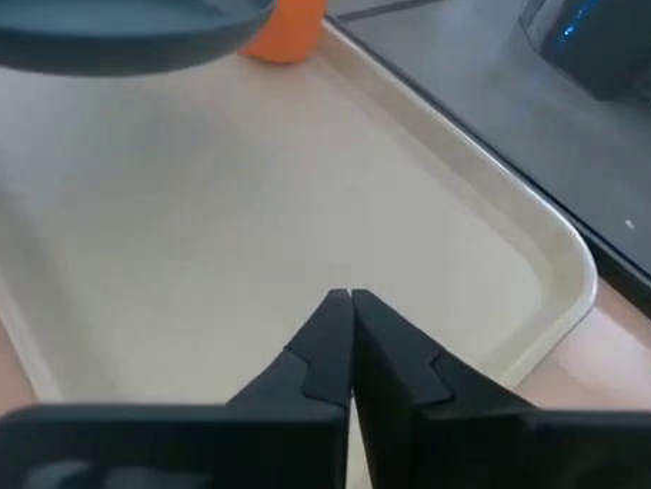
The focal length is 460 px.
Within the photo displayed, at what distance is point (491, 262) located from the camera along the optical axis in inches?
13.58

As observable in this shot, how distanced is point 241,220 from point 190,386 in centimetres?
11.8

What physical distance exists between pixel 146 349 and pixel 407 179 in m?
0.239

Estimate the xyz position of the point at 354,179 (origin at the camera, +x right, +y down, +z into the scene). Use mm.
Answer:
(23, -51, 364)

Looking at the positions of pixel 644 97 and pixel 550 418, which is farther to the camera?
pixel 644 97

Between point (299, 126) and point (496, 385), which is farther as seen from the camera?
point (299, 126)

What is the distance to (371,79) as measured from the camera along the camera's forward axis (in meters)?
0.432

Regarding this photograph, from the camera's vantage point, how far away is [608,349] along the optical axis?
32.3cm

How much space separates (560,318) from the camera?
0.994ft

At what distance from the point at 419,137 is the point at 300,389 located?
0.378 metres

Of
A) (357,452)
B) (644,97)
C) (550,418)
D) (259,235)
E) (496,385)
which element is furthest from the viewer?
(644,97)

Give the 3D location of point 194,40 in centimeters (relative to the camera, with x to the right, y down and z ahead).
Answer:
(-5.8, -9.0, 19.8)

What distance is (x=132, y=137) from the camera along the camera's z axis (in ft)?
1.098

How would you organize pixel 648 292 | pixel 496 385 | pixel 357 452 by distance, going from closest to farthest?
pixel 496 385 → pixel 357 452 → pixel 648 292

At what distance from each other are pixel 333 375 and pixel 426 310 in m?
0.248

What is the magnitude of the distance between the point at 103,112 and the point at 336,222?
0.197 meters

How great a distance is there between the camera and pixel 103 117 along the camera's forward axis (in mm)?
339

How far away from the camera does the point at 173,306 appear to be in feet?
0.862

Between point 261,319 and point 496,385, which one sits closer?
point 496,385

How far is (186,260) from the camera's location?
0.283 m

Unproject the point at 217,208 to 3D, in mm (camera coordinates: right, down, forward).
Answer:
(-75, -25, 315)

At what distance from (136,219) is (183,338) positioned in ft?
0.296

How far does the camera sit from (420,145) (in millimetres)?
410
